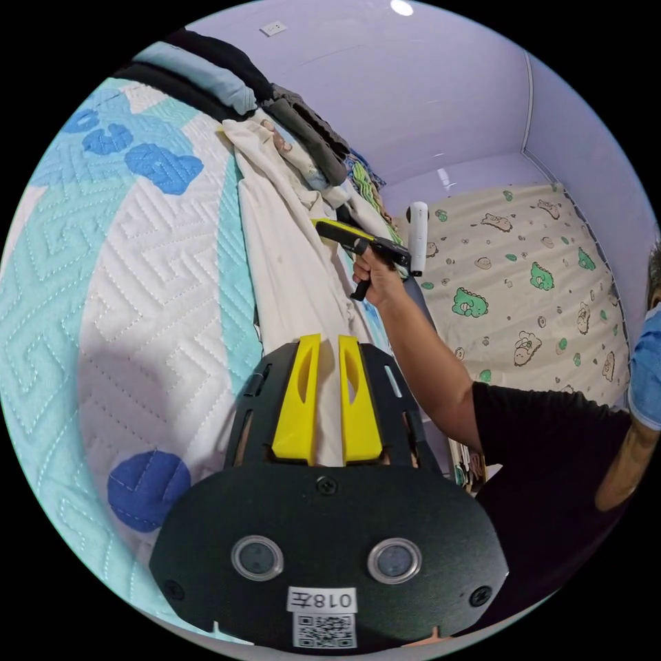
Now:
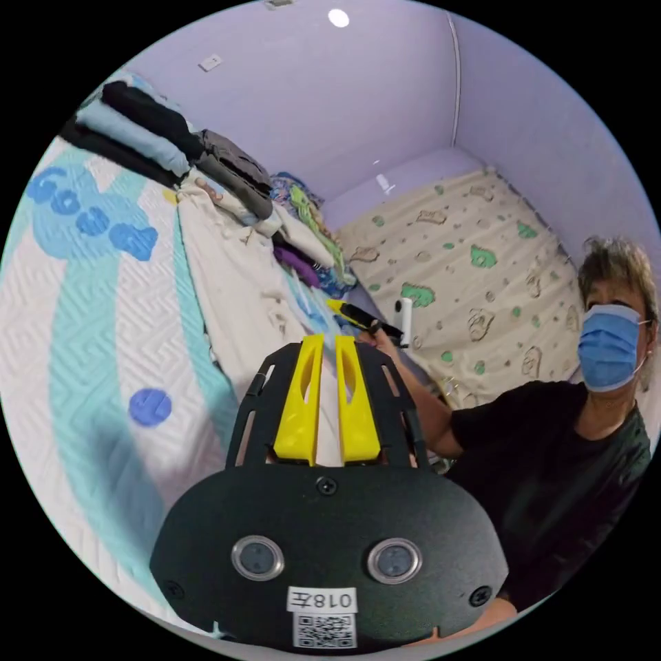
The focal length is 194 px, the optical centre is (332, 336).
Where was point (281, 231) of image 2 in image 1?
[347, 205]
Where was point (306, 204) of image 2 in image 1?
[368, 184]
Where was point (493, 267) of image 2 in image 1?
[549, 291]
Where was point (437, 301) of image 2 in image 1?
[489, 315]
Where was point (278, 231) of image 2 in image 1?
[344, 205]
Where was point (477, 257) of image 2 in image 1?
[536, 277]
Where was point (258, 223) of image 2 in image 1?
[327, 189]
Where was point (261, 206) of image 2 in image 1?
[335, 169]
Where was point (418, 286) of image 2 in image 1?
[473, 294]
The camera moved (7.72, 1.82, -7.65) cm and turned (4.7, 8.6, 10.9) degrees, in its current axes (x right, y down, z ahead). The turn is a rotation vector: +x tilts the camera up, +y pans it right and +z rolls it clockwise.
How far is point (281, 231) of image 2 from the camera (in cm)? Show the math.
In image 1: (347, 205)
Lens distortion: too large to triangulate
Depth: about 63.3 cm
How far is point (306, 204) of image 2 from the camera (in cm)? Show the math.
In image 1: (368, 184)
Lens distortion: too large to triangulate
Depth: about 116.3 cm
